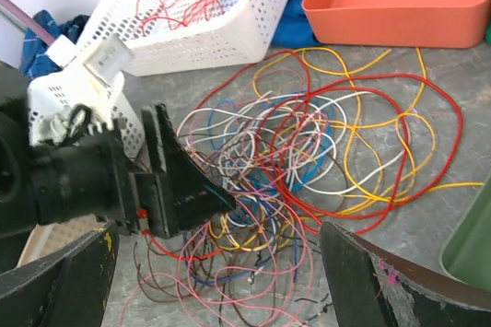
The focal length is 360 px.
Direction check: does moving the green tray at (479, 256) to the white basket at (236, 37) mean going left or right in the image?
left

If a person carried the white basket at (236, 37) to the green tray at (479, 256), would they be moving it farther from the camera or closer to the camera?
closer

